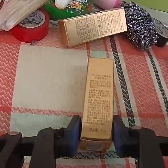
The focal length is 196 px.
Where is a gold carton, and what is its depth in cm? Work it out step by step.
Location: (97, 99)
Edge pixels: (84, 103), (113, 106)
Apparent span = √((113 - 84)² + (106 - 103)²) = 29 px
Real span ≈ 2.2 cm
Distance = focal length × real span / apparent span = 196 × 2.2 / 29 = 14.9 cm
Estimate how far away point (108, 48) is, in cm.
23.9
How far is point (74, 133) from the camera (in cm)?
11.0
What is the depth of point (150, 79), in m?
0.227
